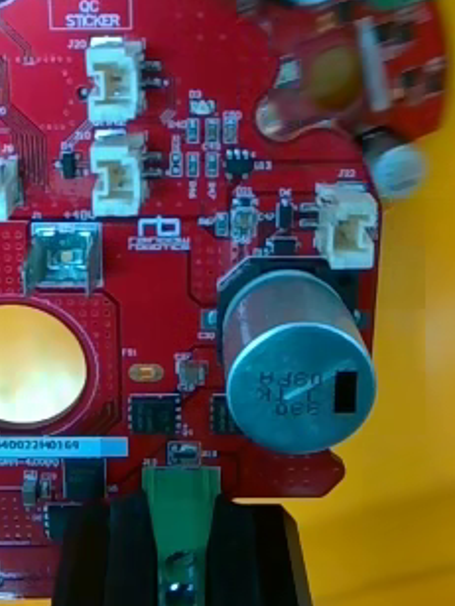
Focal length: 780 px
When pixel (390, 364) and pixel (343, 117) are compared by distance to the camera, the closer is pixel (343, 117).
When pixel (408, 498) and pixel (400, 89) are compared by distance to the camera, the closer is pixel (400, 89).
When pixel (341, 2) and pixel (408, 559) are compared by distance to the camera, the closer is pixel (341, 2).
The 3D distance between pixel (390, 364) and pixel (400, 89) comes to 10 cm.
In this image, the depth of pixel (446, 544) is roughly 33 cm.
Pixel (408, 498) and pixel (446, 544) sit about 3 cm from each other.
